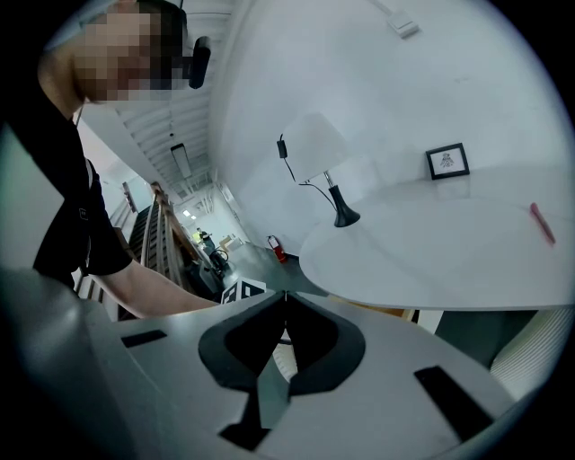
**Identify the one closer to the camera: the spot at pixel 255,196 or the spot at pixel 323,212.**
spot at pixel 323,212

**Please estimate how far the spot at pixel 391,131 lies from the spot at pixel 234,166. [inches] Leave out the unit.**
76.4

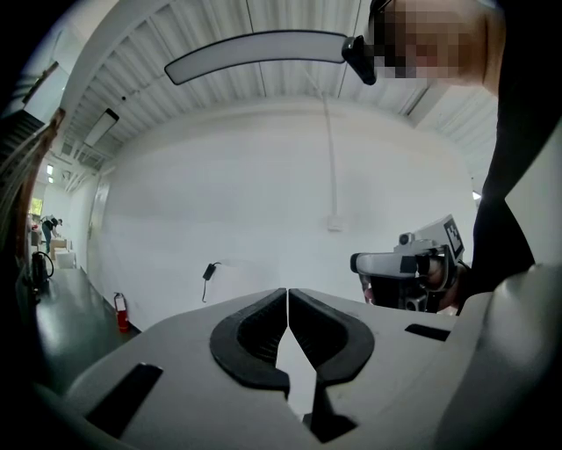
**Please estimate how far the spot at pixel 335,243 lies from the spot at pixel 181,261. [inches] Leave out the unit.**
38.9

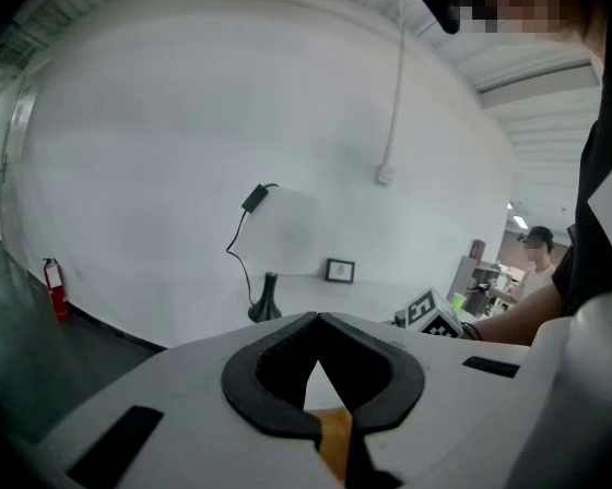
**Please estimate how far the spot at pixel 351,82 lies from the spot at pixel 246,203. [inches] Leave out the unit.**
33.5

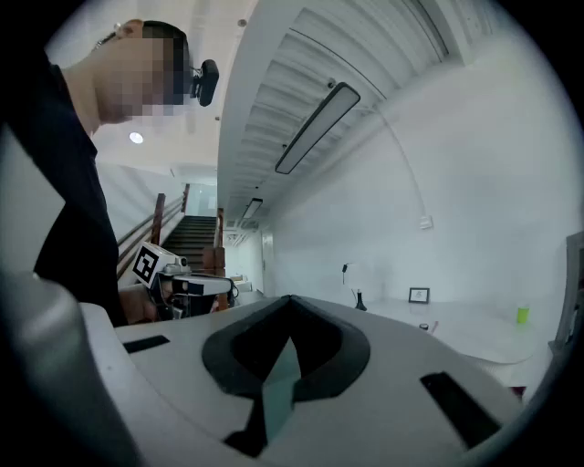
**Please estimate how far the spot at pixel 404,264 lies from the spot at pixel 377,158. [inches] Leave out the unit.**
39.1

